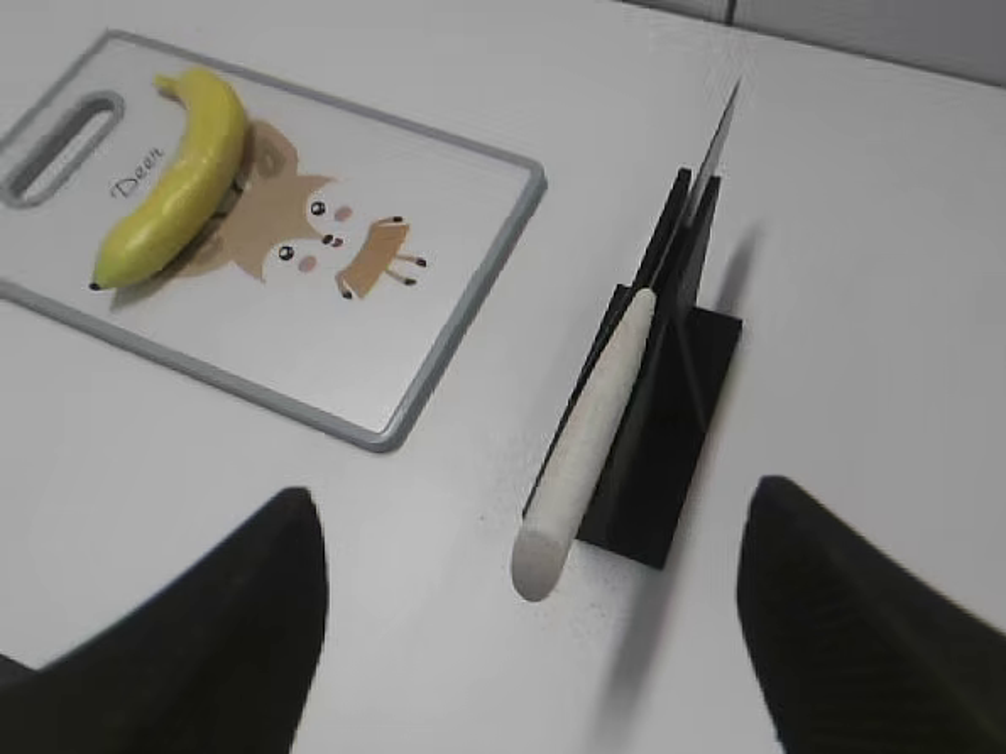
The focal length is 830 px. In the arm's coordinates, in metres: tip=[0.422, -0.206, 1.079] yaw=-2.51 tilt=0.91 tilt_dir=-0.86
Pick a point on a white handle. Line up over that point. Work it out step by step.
White handle: at (568, 480)
Where the gripper would land: (589, 724)
Offset right in the picture ≈ 0.000 m
Offset up in the picture ≈ 0.067 m
Picture right, in the arm's axes = (cos(yaw), sin(yaw)) = (cos(-2.51), sin(-2.51)) = (-0.807, -0.590)
Picture up, in the arm's axes = (-sin(yaw), cos(yaw)) = (0.590, -0.807)
Move = offset right × picture right + offset up × picture up = 0.000 × (-0.807, -0.590) + 0.067 × (0.590, -0.807) = (0.040, -0.054) m
New position = tip + move = (0.422, -0.206) + (0.040, -0.054) = (0.462, -0.260) m
Distance to move = √(0.040² + (-0.054)²) = 0.067 m
Lined up to begin with (within 0.02 m)? 0.067 ≥ 0.02, so no
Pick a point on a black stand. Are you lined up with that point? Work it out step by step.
Black stand: at (639, 491)
Where the gripper would land: (589, 724)
Offset right in the picture ≈ 0.032 m
Offset up in the picture ≈ 0.113 m
Picture right, in the arm's axes = (cos(yaw), sin(yaw)) = (cos(-2.51), sin(-2.51)) = (-0.807, -0.590)
Picture up, in the arm's axes = (-sin(yaw), cos(yaw)) = (0.590, -0.807)
Move = offset right × picture right + offset up × picture up = 0.032 × (-0.807, -0.590) + 0.113 × (0.590, -0.807) = (0.041, -0.110) m
New position = tip + move = (0.422, -0.206) + (0.041, -0.110) = (0.463, -0.316) m
Distance to move = √(0.041² + (-0.110)²) = 0.117 m
Lined up (within 0.02 m)? 0.117 ≥ 0.02, so no
